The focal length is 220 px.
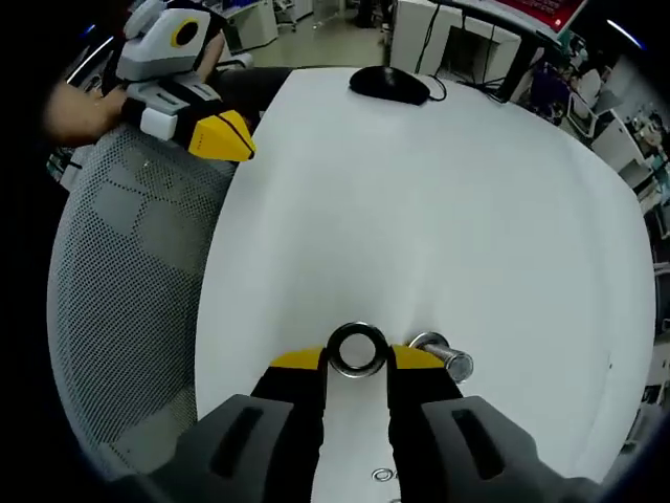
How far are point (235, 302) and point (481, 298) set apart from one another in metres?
0.215

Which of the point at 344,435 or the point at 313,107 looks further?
the point at 313,107

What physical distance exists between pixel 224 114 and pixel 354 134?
0.143 meters

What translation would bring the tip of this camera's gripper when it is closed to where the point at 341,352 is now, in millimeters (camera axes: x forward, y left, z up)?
(30, 16, -23)

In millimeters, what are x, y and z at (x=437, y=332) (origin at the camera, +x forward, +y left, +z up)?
(149, -67, -62)

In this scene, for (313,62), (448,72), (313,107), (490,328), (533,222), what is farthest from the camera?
(313,62)

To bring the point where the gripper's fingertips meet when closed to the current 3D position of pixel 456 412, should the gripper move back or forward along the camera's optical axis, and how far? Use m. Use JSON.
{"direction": "back", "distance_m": 0.082}

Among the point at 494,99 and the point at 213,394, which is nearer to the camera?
the point at 213,394

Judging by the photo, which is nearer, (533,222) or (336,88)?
(533,222)

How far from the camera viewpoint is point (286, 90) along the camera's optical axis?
0.264m

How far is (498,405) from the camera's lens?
0.133 meters

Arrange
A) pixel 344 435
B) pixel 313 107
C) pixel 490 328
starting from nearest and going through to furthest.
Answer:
pixel 344 435
pixel 490 328
pixel 313 107

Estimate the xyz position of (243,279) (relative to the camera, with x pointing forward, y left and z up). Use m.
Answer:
(0.177, 0.091, -0.025)

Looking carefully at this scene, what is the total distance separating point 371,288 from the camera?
0.172 metres

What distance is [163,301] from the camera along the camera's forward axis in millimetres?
158

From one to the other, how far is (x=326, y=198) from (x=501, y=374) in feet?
0.770

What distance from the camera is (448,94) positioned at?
254 mm

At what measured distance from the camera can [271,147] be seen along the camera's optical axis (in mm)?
223

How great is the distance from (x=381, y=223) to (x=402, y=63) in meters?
1.864

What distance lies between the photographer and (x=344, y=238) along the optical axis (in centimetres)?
18.6

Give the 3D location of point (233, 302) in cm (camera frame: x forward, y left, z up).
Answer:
(17.1, 9.9, -4.5)

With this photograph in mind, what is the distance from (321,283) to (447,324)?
0.108 m

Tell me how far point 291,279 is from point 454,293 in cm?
13.7

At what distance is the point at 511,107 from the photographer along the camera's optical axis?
25.6 cm

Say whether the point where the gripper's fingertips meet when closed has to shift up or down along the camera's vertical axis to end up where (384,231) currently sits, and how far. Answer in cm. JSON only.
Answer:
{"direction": "up", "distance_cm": 7.2}

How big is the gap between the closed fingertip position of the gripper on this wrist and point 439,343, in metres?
0.059

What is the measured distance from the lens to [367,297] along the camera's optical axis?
0.170 meters
